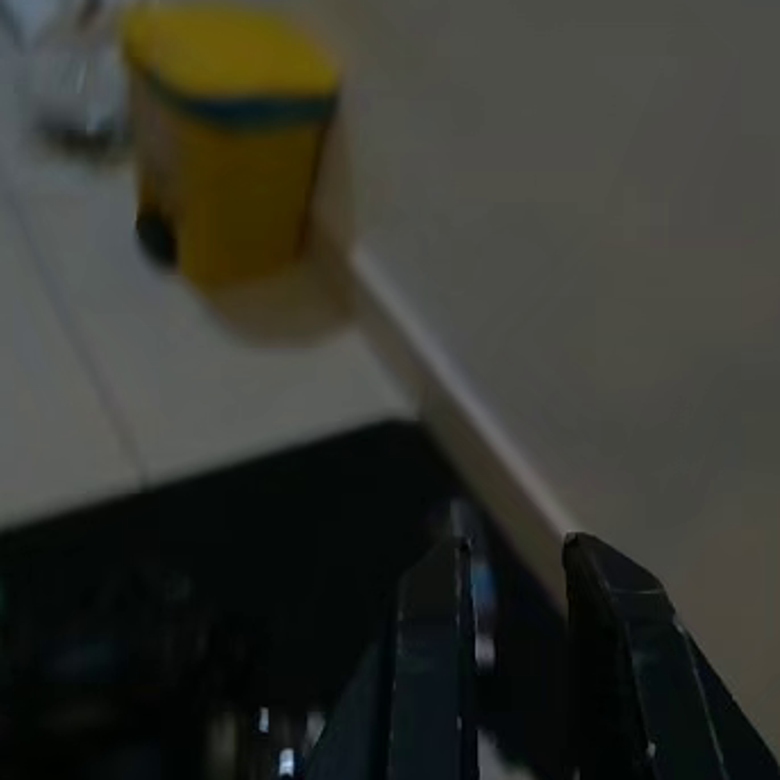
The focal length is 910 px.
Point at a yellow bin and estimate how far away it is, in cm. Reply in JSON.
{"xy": [235, 137], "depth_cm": 105.1}
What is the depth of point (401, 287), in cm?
110.9
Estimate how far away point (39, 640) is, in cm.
72.7
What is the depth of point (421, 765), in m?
0.073
